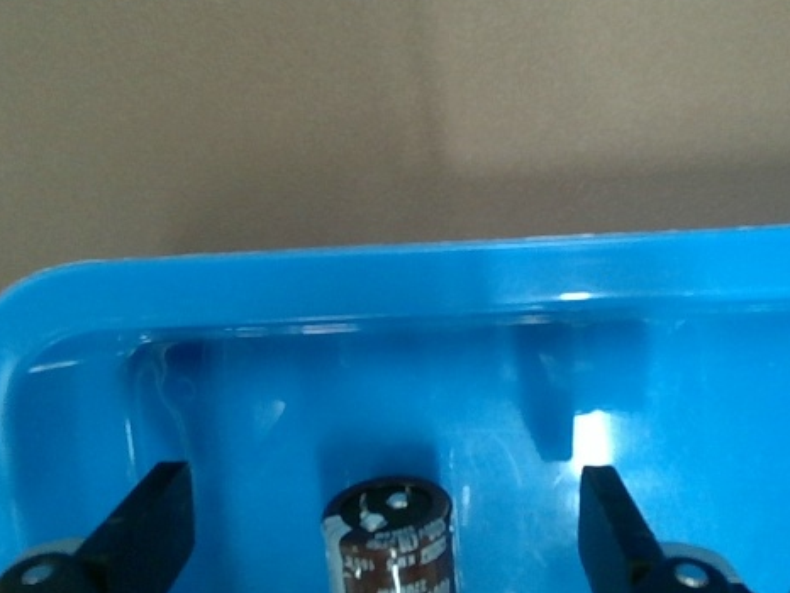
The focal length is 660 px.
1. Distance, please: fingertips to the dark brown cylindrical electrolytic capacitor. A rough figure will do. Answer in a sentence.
The dark brown cylindrical electrolytic capacitor lies roughly 20 millimeters from the fingertips.
